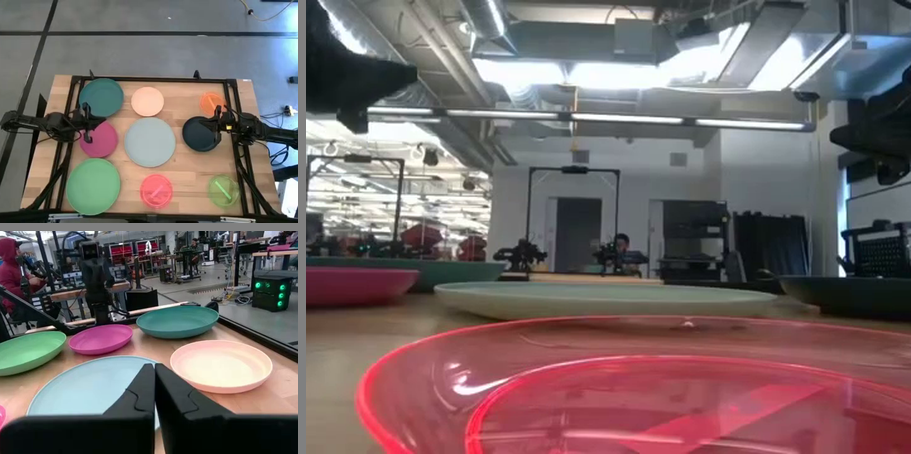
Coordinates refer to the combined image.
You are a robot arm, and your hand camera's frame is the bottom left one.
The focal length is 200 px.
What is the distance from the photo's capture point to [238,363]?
0.429 m

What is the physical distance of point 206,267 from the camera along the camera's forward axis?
5546mm

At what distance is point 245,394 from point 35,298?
6.949ft

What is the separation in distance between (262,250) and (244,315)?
45.12 inches

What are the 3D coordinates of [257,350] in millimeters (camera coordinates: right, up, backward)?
(228, -16, -442)

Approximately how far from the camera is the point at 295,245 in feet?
10.040

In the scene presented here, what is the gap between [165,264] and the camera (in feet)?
17.271

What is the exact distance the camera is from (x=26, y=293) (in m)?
1.902

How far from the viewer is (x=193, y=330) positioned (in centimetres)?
54.9

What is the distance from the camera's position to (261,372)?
0.389m

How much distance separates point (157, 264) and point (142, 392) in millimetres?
5593

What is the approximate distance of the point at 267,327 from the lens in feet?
8.863

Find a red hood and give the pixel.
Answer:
(12, 265)

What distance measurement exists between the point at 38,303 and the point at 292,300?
154.40 inches

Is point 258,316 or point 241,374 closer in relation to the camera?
point 241,374

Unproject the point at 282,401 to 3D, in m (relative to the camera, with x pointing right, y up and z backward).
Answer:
(0.201, -0.089, -0.320)

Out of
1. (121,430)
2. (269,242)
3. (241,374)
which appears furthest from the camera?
(269,242)

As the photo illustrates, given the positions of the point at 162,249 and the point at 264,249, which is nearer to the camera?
the point at 264,249
